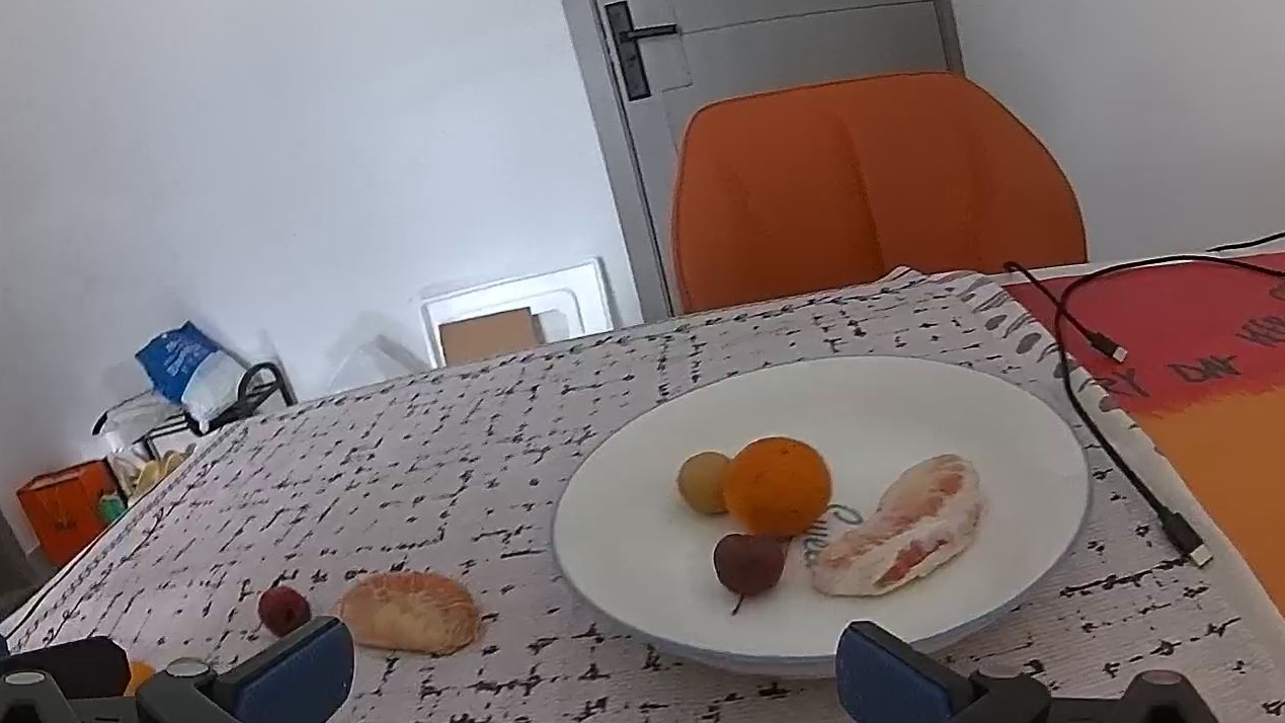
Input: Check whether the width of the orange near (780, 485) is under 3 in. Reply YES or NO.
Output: YES
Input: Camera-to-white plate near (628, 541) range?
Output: 12.0 in or so.
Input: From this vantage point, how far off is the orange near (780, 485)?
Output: 11.2 in, roughly.
